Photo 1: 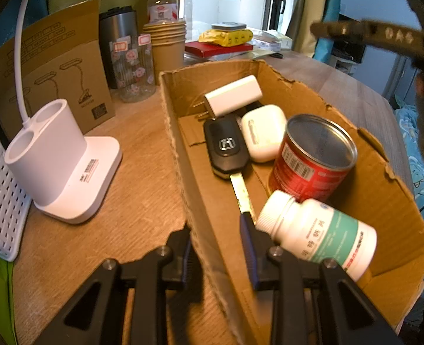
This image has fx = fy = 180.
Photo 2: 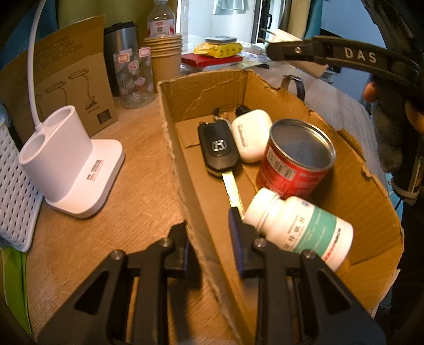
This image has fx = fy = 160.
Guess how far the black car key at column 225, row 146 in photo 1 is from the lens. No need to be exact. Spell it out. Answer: fifteen centimetres
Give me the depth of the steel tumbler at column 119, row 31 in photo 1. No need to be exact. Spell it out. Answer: twenty-one centimetres
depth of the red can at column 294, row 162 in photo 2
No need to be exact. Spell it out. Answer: nine centimetres
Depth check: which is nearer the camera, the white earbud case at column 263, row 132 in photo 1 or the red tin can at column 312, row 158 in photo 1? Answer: the red tin can
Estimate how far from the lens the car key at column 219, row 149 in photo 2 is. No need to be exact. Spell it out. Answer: fifteen centimetres
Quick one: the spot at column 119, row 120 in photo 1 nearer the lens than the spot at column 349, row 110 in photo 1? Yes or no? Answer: yes
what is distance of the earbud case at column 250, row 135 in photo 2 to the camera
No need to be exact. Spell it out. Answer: sixteen centimetres
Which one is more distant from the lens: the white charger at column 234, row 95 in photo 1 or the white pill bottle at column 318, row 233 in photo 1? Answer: the white charger
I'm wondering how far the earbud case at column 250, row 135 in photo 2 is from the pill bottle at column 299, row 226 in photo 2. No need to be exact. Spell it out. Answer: ten centimetres
